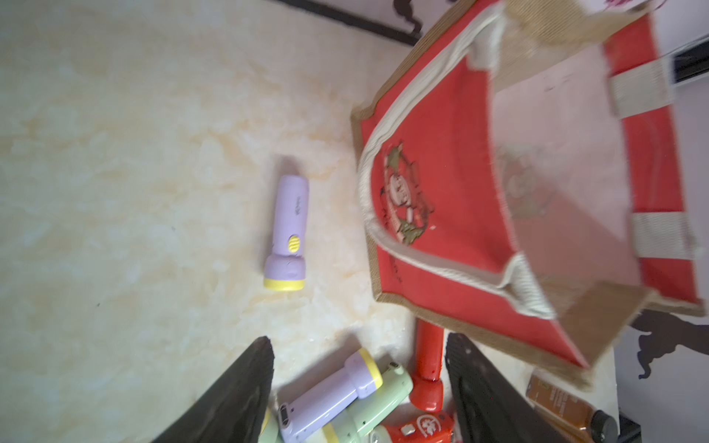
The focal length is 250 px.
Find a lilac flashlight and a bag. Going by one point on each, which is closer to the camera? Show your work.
Lilac flashlight: pixel (284, 272), depth: about 27.7 cm
Bag: pixel (506, 246), depth: about 13.8 cm
Comparison: 13.8 < 27.7
Closer: bag
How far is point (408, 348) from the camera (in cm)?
36.4
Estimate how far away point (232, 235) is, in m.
0.28
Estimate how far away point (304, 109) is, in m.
0.33
